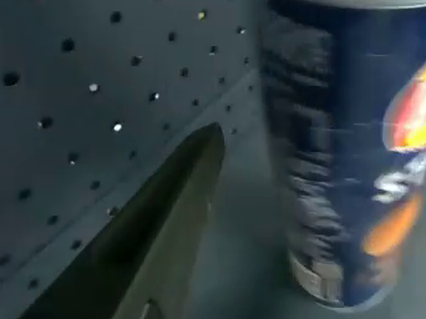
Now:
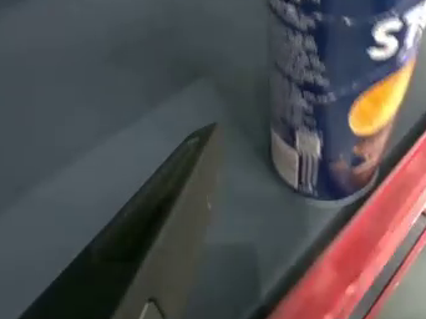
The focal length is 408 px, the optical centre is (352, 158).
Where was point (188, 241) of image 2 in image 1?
on the gripper
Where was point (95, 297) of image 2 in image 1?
on the gripper
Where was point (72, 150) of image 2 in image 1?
out of view
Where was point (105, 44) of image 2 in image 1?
[248, 293]
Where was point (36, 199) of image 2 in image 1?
out of view
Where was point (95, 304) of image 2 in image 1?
on the gripper
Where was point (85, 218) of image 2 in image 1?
out of view
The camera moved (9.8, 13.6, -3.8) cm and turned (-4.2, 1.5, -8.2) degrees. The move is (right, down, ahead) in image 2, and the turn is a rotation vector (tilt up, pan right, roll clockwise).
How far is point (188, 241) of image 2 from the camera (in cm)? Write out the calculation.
Match in image 1: it moves with the camera, so can't triangulate
Depth by eye ~ 9.5 cm
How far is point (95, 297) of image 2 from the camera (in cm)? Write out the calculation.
Match in image 1: it moves with the camera, so can't triangulate
Depth by eye ~ 6.7 cm
